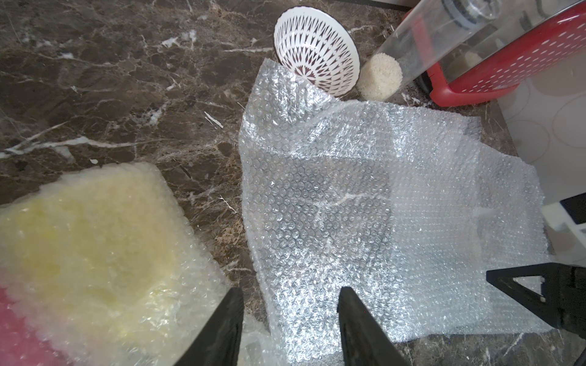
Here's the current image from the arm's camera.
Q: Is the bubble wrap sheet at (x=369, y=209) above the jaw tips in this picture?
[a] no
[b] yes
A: b
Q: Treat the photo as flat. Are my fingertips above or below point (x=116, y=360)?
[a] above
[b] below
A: a
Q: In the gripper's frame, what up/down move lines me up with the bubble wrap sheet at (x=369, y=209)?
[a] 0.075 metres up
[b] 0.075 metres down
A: b
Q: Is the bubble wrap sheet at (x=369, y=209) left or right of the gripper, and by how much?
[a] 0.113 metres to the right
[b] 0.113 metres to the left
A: a
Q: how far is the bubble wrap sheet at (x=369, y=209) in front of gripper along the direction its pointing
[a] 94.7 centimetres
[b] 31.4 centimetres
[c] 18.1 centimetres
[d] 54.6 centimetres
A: c
